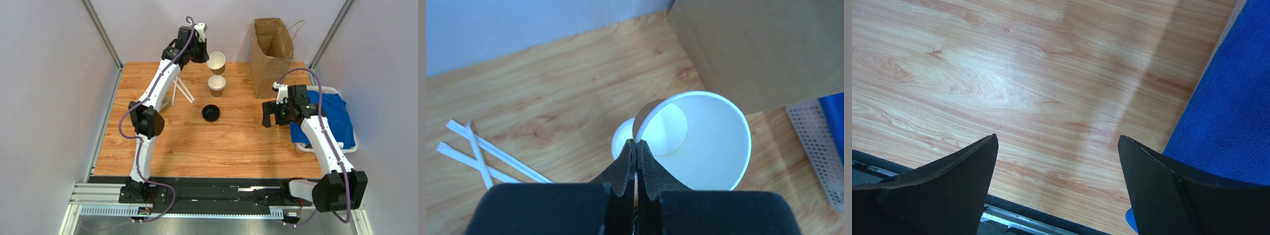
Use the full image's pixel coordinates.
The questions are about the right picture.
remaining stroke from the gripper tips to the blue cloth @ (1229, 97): 24 mm.
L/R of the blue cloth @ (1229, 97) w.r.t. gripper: Right.
